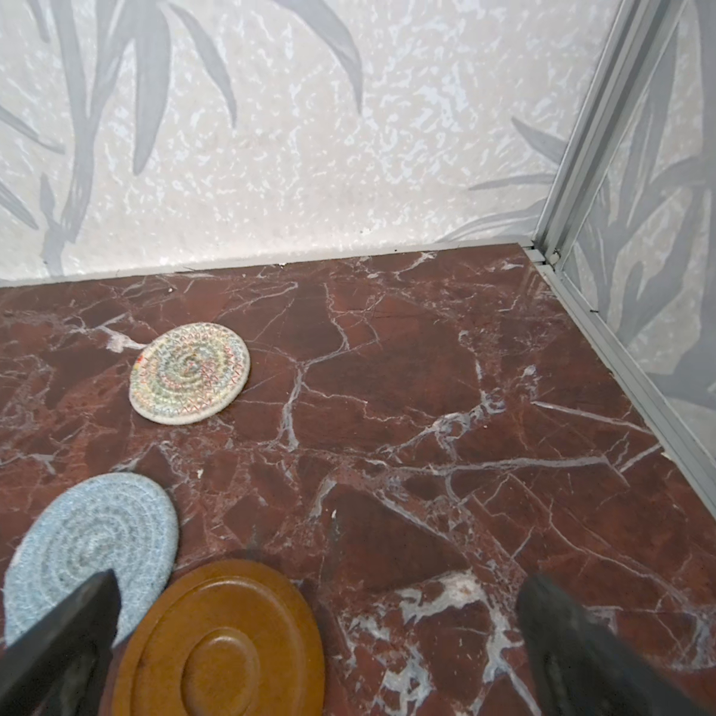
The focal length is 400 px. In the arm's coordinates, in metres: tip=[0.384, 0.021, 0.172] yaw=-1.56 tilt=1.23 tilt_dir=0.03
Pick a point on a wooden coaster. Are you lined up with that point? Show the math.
Wooden coaster: at (226, 652)
Spot straight below the gripper: (328, 690)
Offset right in the picture ≈ -0.055 m
Offset up in the picture ≈ 0.017 m
Picture right, in the arm's axes = (cos(yaw), sin(yaw)) = (cos(-1.56), sin(-1.56)) = (0.011, -1.000)
Picture up, in the arm's axes = (-sin(yaw), cos(yaw)) = (1.000, 0.011)
Move = offset right · picture right + offset up · picture up = -0.055 · (0.011, -1.000) + 0.017 · (1.000, 0.011) = (0.016, 0.055) m
New position = tip + move = (0.384, 0.021) + (0.016, 0.055) = (0.400, 0.076) m
Distance to move = √(0.016² + 0.055²) = 0.057 m
Lined up (within 0.02 m)? 0.057 ≥ 0.02, so no
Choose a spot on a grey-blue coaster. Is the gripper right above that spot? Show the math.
Grey-blue coaster: at (107, 525)
Spot straight below the gripper: (328, 690)
Offset right in the picture ≈ -0.144 m
Offset up in the picture ≈ 0.086 m
Picture right, in the arm's axes = (cos(yaw), sin(yaw)) = (cos(-1.56), sin(-1.56)) = (0.011, -1.000)
Picture up, in the arm's axes = (-sin(yaw), cos(yaw)) = (1.000, 0.011)
Move = offset right · picture right + offset up · picture up = -0.144 · (0.011, -1.000) + 0.086 · (1.000, 0.011) = (0.084, 0.145) m
New position = tip + move = (0.384, 0.021) + (0.084, 0.145) = (0.468, 0.166) m
Distance to move = √(0.084² + 0.145²) = 0.168 m
Lined up (within 0.02 m)? 0.168 ≥ 0.02, so no
